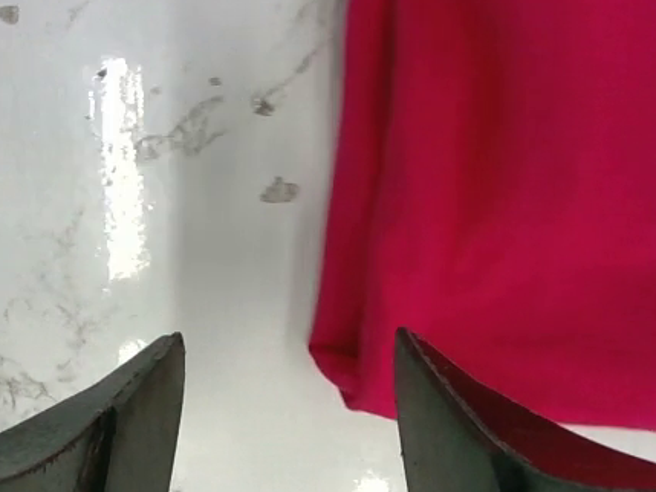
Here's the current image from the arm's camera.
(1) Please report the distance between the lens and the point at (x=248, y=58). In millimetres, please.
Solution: Depth: 166 mm.
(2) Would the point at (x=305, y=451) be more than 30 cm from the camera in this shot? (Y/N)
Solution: N.
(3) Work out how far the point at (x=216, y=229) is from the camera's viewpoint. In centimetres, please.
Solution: 17.8 cm.
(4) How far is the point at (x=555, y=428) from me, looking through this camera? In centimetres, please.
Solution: Roughly 8.9 cm.
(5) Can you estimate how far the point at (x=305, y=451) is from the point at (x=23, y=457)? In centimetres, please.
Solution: About 14.0 cm, straight-line.
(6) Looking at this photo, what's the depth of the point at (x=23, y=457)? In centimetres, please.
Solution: It's 7.3 cm away.
